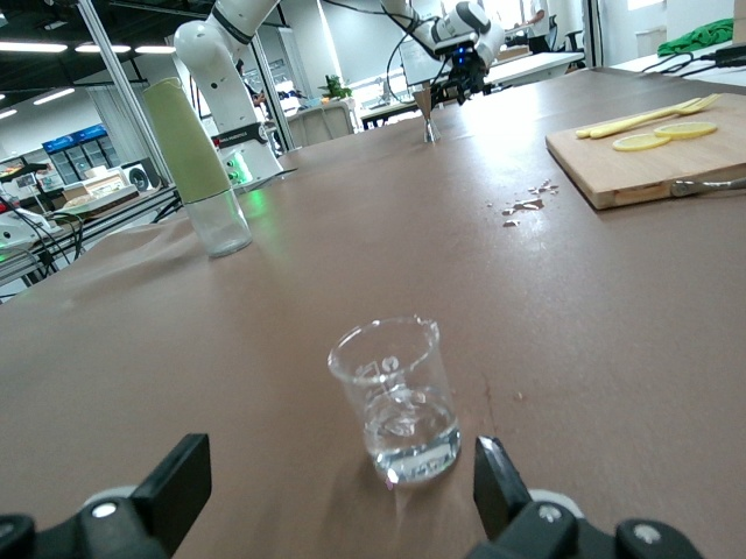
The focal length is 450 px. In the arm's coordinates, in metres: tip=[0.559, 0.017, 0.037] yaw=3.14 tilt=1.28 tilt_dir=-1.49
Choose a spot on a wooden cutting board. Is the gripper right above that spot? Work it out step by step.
Wooden cutting board: pixel (612, 177)
Where the gripper would land: (381, 526)
Gap right in the picture ≈ 0.245 m
Gap up in the picture ≈ 0.305 m
Picture right, in the arm's axes = (cos(yaw), sin(yaw)) = (cos(3.14), sin(3.14)) = (-1.000, 0.002)
Picture up, in the arm's axes = (-sin(yaw), cos(yaw)) = (-0.002, -1.000)
Move = gap right × picture right + gap up × picture up = 0.245 × (-1.000, 0.002) + 0.305 × (-0.002, -1.000) = (-0.246, -0.305) m
New position = tip + move = (0.559, 0.017) + (-0.246, -0.305) = (0.313, -0.288) m
Distance to move = √((-0.246)² + (-0.305)²) = 0.392 m
Lined up (within 0.02 m)? 0.392 ≥ 0.02, so no
